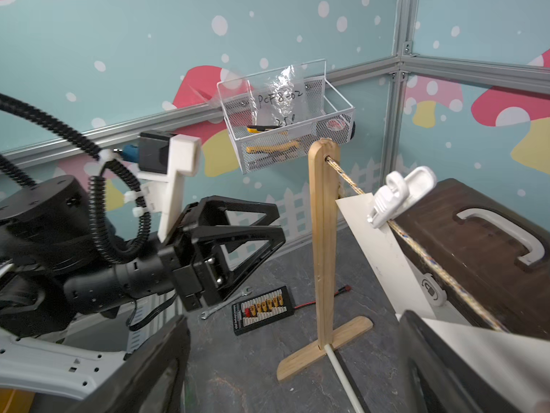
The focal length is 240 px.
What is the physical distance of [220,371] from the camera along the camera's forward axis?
0.53 meters

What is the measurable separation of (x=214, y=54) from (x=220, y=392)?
0.63 metres

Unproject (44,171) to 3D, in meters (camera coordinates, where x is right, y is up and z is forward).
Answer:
(-0.451, 0.066, 0.500)

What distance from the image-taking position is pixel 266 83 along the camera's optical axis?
491 mm

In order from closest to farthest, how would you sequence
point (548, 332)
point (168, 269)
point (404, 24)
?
point (168, 269) → point (548, 332) → point (404, 24)

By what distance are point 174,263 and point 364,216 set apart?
0.17 meters

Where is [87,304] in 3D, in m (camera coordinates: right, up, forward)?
(-0.175, -0.085, 0.242)

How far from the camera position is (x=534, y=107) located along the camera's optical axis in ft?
1.32

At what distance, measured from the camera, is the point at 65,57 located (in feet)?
1.40

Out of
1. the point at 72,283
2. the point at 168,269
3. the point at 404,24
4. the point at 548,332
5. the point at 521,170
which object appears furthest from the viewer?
the point at 404,24

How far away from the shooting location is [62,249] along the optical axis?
0.21m

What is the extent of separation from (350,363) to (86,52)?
0.73m

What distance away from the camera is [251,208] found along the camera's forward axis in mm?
285

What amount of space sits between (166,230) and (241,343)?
0.43 metres

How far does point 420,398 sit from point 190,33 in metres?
0.57

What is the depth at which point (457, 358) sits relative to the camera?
65 millimetres

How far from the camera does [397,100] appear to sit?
2.154 feet

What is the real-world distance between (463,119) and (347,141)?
0.920 feet

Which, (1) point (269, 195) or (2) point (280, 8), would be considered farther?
(1) point (269, 195)

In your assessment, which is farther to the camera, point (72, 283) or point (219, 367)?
point (219, 367)

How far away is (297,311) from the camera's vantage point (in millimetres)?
588

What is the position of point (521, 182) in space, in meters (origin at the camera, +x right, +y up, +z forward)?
(0.500, 0.045, 0.457)

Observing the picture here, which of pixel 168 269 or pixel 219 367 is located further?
pixel 219 367
